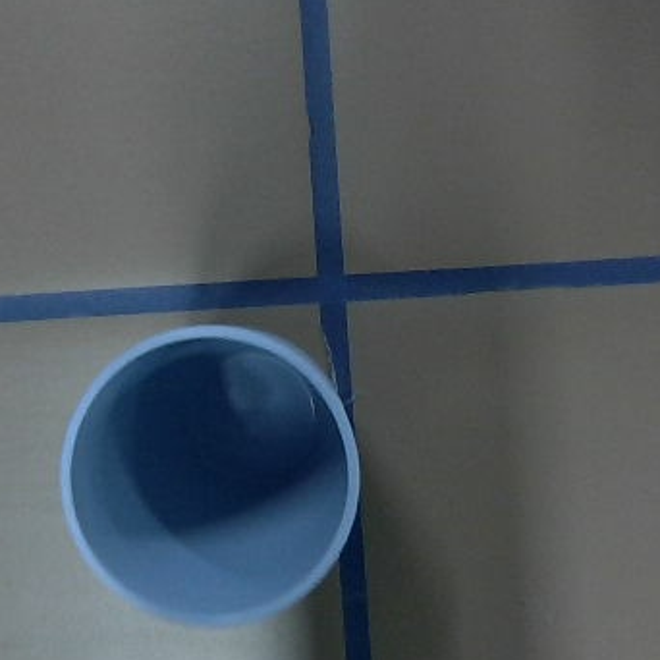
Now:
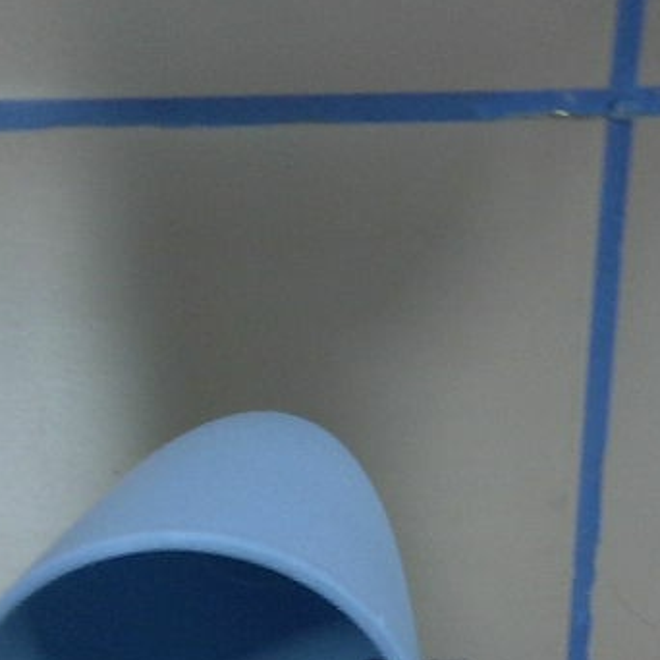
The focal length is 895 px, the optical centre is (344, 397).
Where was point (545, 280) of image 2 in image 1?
out of view
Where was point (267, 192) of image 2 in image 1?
[659, 340]
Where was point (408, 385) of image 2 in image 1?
out of view
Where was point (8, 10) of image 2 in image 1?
[442, 197]
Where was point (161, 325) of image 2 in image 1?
[560, 461]
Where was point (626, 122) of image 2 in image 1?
out of view
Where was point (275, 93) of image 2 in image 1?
out of view
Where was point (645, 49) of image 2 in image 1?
out of view
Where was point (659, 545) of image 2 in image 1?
out of view
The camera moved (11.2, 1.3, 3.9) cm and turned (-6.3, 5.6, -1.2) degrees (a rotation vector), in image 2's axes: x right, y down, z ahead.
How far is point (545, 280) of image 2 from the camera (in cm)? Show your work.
Same point in image 1: out of view, so can't triangulate
Depth ≈ 32.0 cm
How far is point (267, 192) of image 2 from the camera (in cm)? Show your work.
Same point in image 1: (659, 340)
Lens distortion: small
With the camera's turn undone = (659, 340) rotated by (6.3, -5.6, 1.2) degrees = (569, 249)
Shift in x = 569 - 267 = 302 px
Pixels from centre = 569 - 344 = 225 px
Depth = (focal length × move right - pixels from centre × move ahead) / shift = (895 × 11.2 - 225 × 3.9) / 302 = (10024 - 877.5) / 302 = 9146.5 / 302 = 30.3 cm
